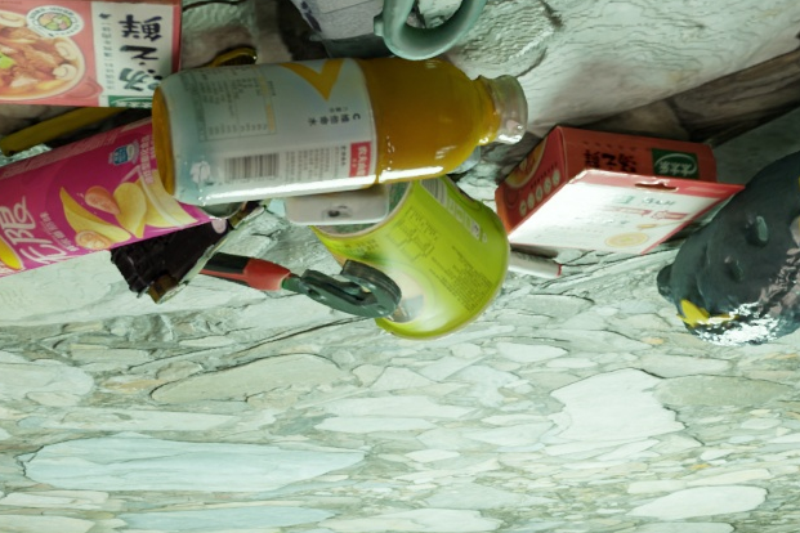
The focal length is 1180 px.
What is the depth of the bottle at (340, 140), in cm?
60.1
